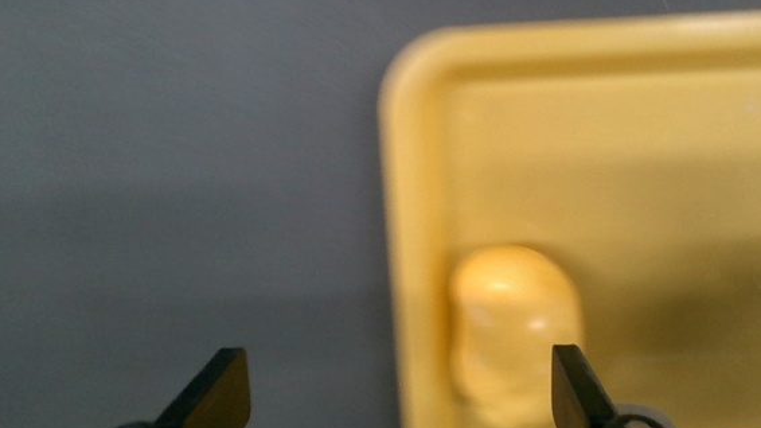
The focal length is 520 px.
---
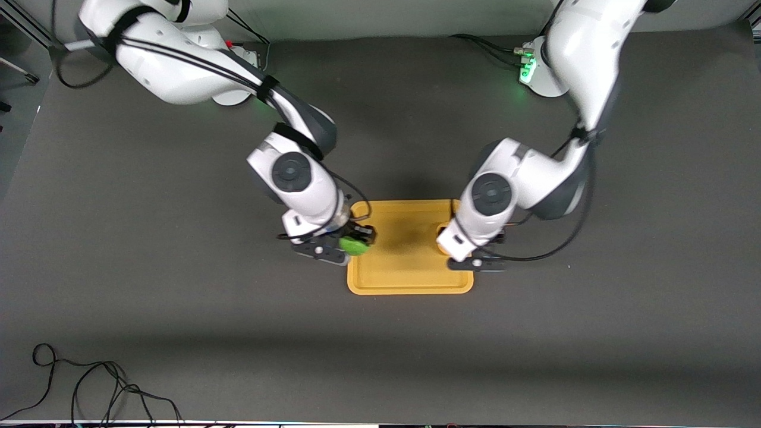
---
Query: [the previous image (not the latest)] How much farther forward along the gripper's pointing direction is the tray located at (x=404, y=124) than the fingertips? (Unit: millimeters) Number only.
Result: 89
